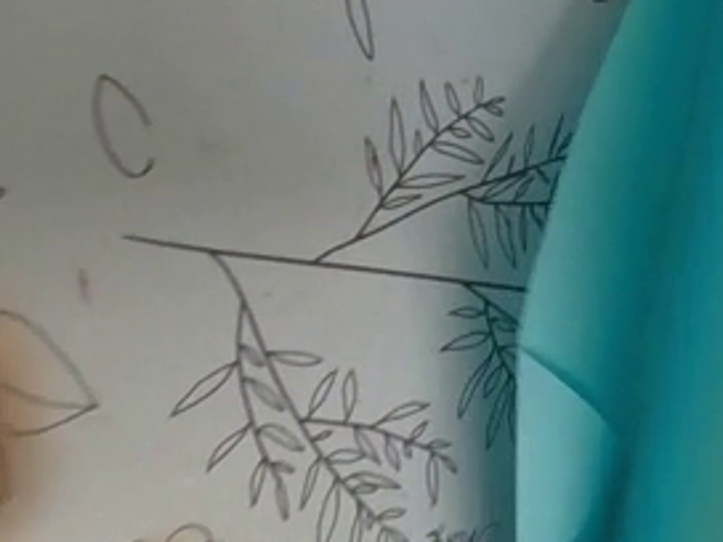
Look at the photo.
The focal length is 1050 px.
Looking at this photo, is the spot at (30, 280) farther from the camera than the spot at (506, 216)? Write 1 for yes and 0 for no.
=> 0
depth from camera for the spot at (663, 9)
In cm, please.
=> Roughly 14.3 centimeters.
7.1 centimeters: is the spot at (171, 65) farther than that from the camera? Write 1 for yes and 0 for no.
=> 1
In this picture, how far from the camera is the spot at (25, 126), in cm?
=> Close to 9.8 centimeters.
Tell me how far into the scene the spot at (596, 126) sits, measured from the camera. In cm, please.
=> It's about 14.2 centimeters away.
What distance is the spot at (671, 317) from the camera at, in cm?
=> Around 15.4 centimeters.
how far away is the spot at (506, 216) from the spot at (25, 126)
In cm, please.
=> Close to 6.7 centimeters.
